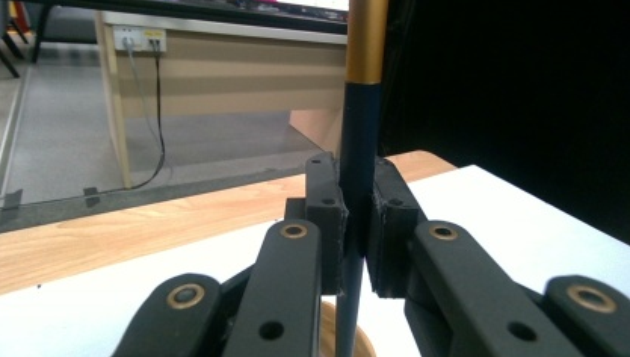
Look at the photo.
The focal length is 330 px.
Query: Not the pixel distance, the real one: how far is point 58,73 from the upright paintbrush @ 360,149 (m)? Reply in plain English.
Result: Just about 3.45m.
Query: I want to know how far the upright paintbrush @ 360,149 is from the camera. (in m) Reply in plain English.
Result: The camera is 0.08m from the upright paintbrush @ 360,149.
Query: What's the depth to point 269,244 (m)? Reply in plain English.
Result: Estimated at 0.07m.
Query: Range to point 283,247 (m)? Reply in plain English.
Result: That's 0.07m.
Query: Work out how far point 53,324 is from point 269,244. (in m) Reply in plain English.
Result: Around 0.24m.
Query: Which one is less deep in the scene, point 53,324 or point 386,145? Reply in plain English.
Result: Should be point 53,324.
